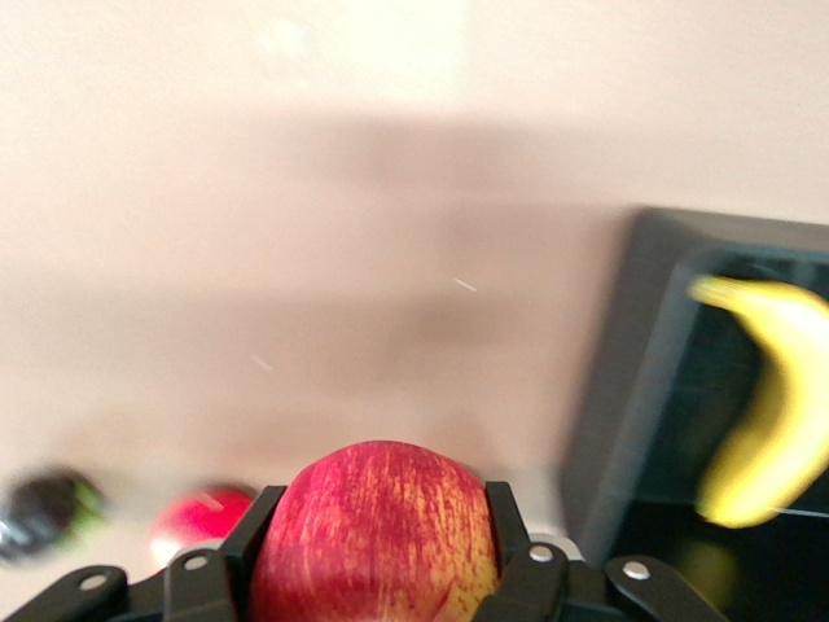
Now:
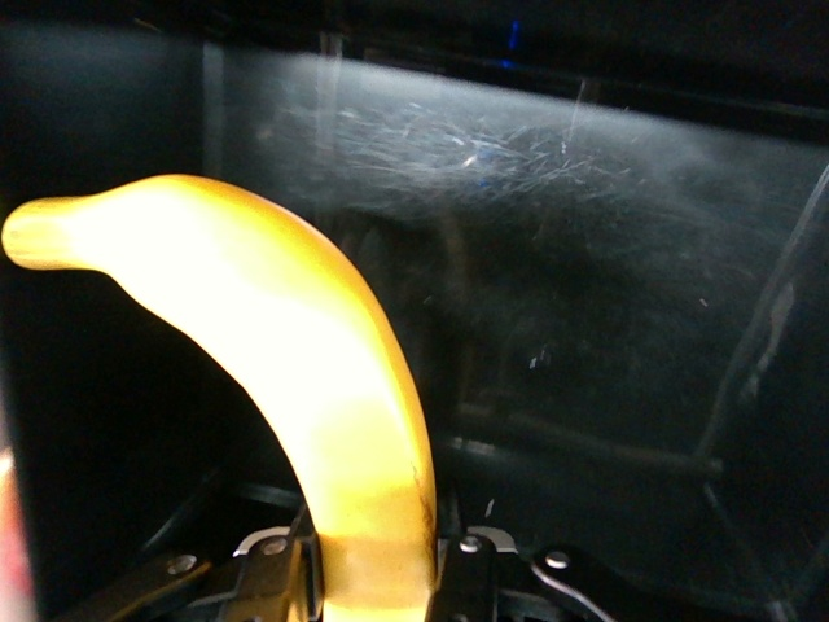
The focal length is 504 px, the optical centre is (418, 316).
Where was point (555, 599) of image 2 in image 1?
on the gripper
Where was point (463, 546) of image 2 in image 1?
on the gripper
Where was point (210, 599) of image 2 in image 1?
on the gripper
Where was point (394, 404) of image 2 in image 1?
out of view
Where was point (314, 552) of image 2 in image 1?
on the gripper
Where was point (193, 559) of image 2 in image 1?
on the gripper
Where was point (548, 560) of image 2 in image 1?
on the gripper
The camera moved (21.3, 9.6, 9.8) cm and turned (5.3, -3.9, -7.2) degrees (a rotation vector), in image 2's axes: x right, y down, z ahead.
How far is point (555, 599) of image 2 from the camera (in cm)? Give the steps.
Same point in image 1: it moves with the camera, so can't triangulate
Depth ≈ 10.1 cm
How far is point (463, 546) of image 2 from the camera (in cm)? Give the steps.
Same point in image 1: it moves with the camera, so can't triangulate
Depth ≈ 11.6 cm
